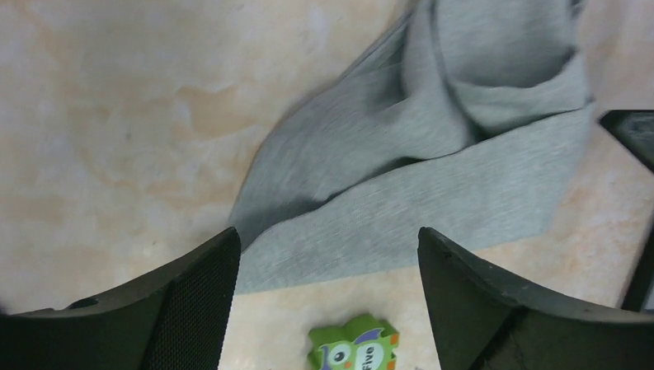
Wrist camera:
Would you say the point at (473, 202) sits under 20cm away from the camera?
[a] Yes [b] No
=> b
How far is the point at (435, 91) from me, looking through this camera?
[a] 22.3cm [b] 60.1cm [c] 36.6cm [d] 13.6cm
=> a
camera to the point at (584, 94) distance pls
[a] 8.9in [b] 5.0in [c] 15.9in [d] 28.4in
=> a
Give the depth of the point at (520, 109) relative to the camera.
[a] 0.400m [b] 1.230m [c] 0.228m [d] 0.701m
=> c
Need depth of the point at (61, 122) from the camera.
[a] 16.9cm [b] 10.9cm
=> a
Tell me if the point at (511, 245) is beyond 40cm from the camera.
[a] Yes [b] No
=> b
